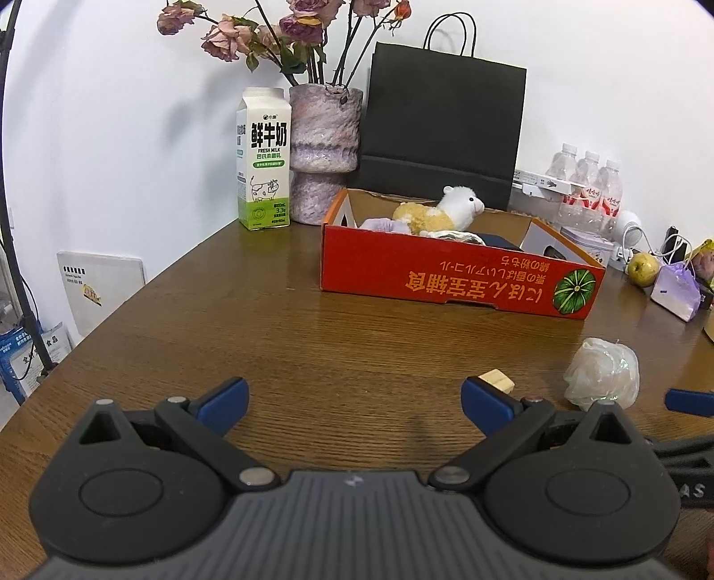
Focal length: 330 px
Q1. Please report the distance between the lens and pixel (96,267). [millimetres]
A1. 771 millimetres

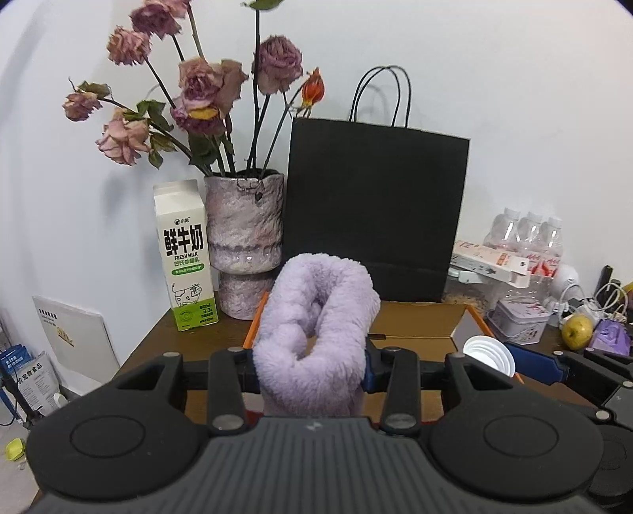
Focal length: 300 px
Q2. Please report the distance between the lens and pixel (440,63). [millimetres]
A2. 399 millimetres

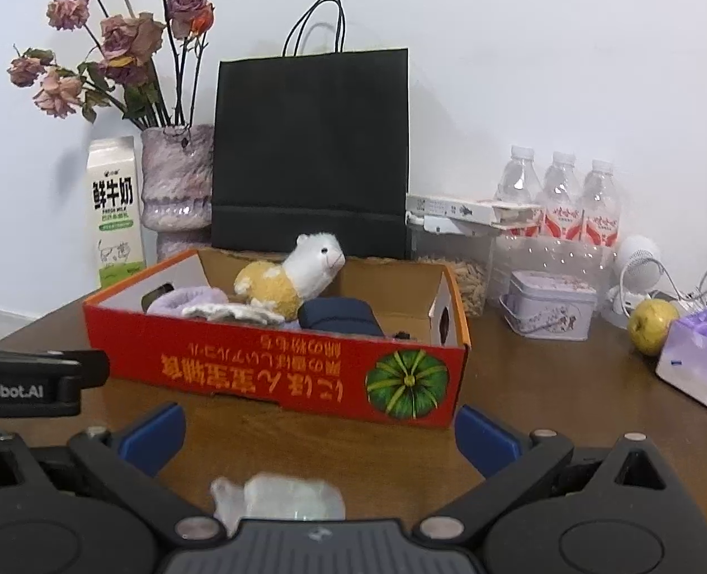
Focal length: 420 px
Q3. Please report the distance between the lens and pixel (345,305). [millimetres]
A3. 406 millimetres

